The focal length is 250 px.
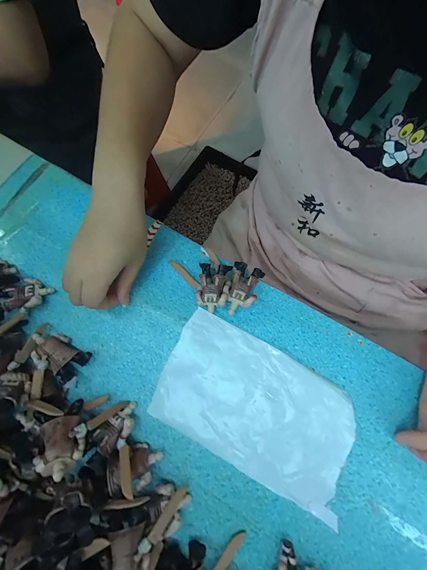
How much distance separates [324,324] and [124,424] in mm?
231

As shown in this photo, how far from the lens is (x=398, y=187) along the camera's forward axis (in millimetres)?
185

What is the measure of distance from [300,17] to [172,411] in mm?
342

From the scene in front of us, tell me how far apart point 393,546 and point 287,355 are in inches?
7.21

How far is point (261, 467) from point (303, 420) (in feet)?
0.198

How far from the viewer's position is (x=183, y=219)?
1.073 meters

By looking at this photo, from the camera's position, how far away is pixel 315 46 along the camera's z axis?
0.174 m

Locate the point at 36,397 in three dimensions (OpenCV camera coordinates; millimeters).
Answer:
(-167, 106, 233)

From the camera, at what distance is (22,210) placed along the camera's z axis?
1.030 feet

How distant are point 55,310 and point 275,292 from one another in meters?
0.255

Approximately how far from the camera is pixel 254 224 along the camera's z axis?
1.364 feet

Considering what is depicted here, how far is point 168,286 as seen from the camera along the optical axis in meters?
0.293

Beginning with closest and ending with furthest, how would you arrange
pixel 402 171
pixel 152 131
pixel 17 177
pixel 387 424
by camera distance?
pixel 402 171 < pixel 387 424 < pixel 152 131 < pixel 17 177

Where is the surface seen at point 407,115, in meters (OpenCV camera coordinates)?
(0.138, -0.121, 0.176)

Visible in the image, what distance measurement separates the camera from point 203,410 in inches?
10.07

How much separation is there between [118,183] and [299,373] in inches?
10.54

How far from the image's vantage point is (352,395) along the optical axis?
255mm

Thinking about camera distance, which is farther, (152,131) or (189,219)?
(189,219)

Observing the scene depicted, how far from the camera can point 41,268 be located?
0.298 m

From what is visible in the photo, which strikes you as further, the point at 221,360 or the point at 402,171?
the point at 221,360

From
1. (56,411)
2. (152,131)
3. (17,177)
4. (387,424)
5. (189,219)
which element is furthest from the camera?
(189,219)

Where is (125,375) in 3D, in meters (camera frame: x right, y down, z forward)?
(-0.095, 0.097, 0.267)
